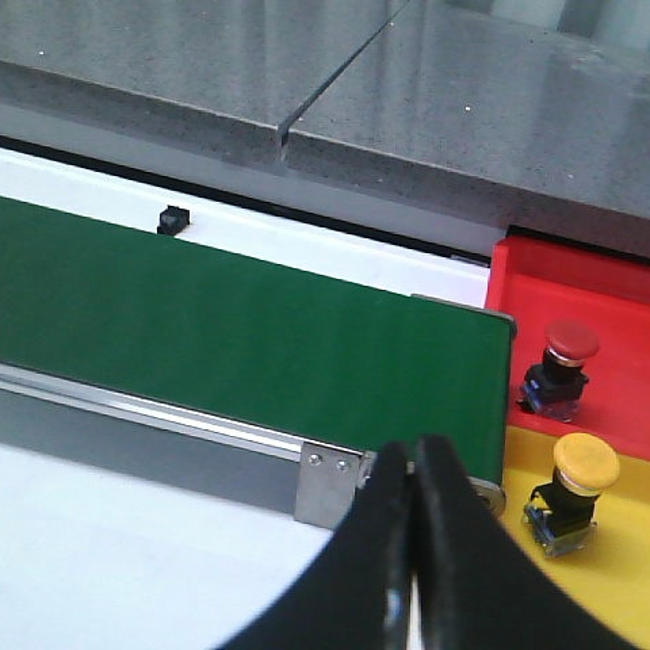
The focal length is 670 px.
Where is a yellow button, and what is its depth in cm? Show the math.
Location: (587, 461)
Edges: (574, 434), (600, 490)
Size in the image = sqrt((600 - 574)**2 + (490 - 434)**2) = 62 px
Physical size ~ 3.6 cm
Distance from the camera = focal length * physical size / size in the image = 670 * 3.6 / 62 = 38.9 cm
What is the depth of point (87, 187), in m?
0.648
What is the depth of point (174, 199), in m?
0.657
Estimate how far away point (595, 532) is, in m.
0.429
